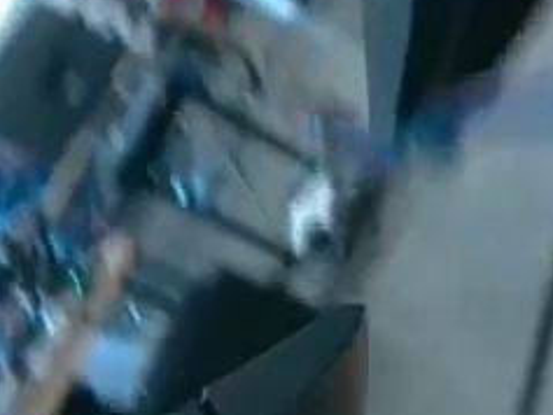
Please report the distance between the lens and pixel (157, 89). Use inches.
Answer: Roughly 120.8 inches.
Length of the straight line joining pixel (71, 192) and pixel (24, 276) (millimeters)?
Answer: It comes to 329 millimeters.
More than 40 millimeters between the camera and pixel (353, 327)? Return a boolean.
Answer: True
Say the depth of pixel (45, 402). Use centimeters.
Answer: Around 239.1 centimeters.
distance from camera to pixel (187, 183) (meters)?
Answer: 3.004 meters, roughly.
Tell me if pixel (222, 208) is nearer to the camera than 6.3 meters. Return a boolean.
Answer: True
